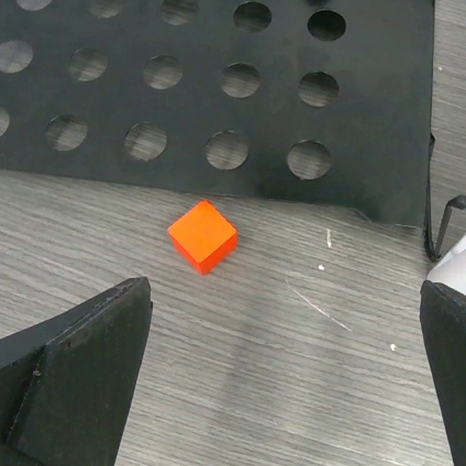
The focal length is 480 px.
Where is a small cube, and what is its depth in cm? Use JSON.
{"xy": [203, 234], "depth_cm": 23.5}
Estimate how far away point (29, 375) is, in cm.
8.1
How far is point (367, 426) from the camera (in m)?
0.230
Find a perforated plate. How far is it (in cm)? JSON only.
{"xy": [255, 69], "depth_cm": 28.8}
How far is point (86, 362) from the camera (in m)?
0.104
